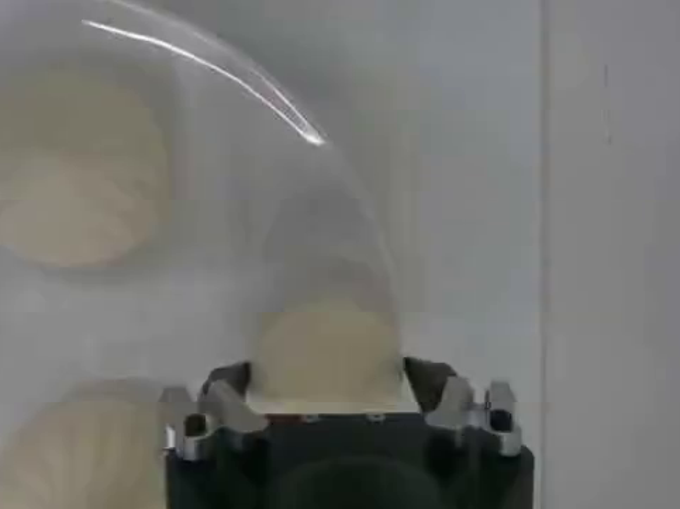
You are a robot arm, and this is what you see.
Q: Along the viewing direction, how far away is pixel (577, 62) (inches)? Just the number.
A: 12.8
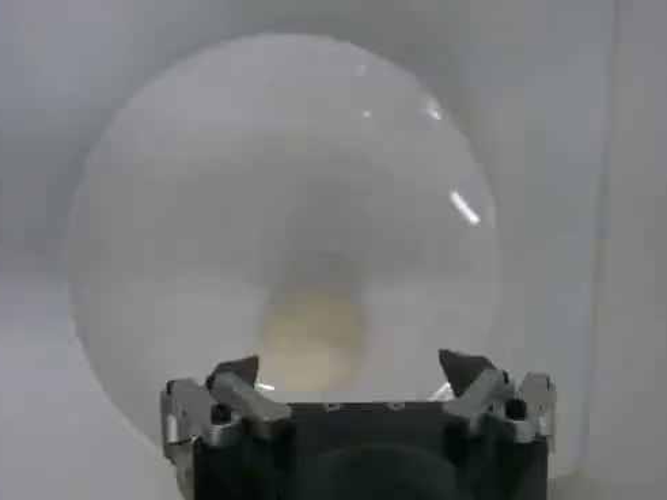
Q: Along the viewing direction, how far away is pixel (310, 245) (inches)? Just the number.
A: 13.1
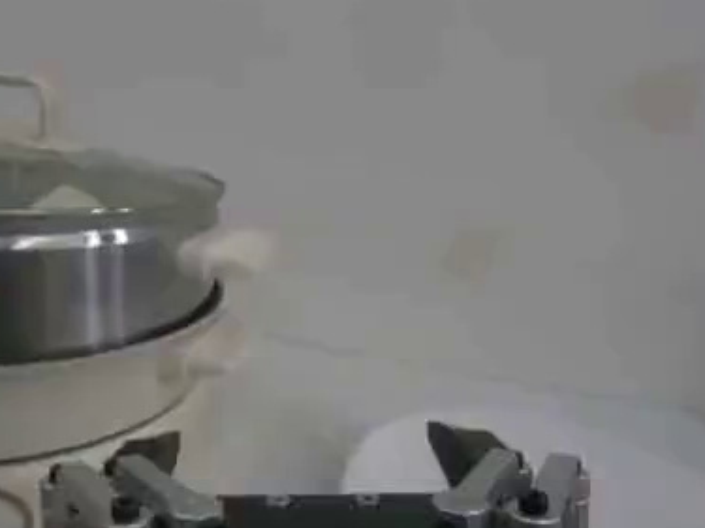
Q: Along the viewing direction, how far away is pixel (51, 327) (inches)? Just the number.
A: 10.9
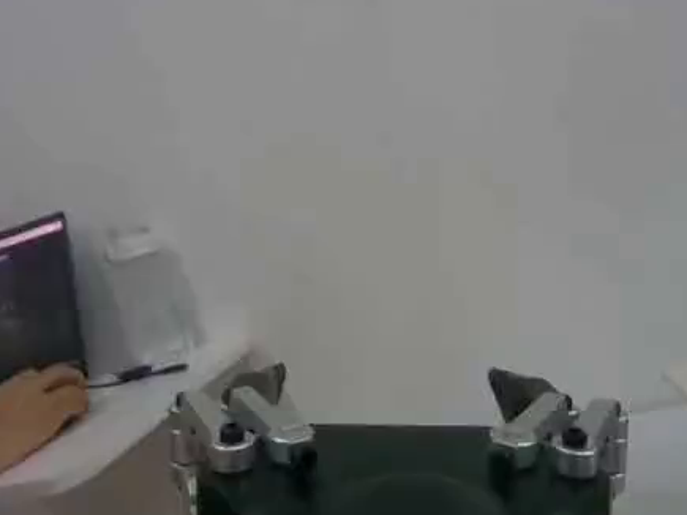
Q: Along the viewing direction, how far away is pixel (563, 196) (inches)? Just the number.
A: 24.7
